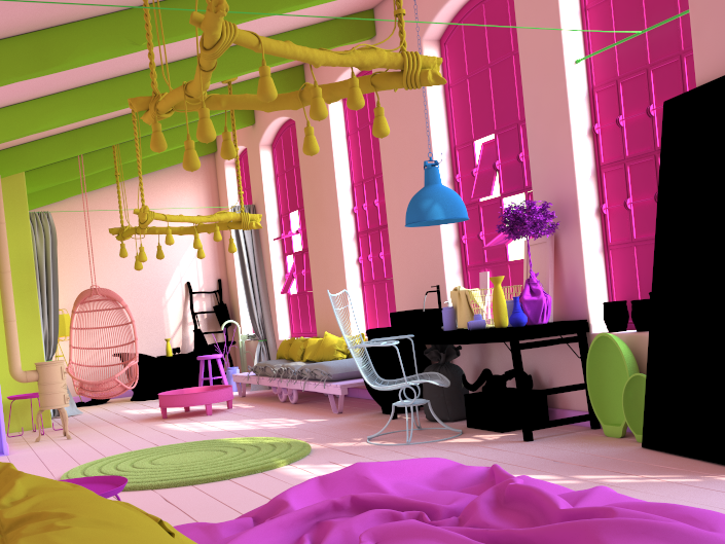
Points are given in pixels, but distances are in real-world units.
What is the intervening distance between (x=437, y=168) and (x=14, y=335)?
4.84 metres

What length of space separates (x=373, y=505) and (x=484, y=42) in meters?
6.01

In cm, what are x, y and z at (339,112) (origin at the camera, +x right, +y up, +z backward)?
(-27, 188, -1094)

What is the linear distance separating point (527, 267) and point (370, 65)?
2.85 meters

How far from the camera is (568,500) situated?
9.71 feet

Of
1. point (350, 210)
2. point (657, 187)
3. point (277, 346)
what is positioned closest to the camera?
point (657, 187)

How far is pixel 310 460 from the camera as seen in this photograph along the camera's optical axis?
259 inches

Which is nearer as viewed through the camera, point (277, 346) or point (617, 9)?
point (617, 9)

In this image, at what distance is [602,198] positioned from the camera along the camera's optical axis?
6.92 meters

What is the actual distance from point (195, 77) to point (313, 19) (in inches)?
173

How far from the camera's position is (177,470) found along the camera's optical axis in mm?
6361

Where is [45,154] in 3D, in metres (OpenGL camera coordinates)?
(-3.50, 1.29, -10.07)

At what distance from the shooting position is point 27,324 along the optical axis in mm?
10755

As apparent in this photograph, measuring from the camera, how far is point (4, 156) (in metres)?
9.89

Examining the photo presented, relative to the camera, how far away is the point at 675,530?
2387 millimetres

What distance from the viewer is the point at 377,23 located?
31.3 feet

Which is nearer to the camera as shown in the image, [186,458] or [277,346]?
[186,458]

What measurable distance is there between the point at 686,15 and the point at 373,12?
4178 mm

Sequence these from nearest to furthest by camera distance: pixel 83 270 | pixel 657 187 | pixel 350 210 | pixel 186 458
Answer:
pixel 657 187 → pixel 186 458 → pixel 350 210 → pixel 83 270

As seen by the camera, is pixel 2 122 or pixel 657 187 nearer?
pixel 657 187

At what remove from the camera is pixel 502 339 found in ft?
21.8

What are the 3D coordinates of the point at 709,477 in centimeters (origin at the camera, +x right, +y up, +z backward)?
(183, -109, -481)

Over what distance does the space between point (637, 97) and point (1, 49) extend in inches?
172
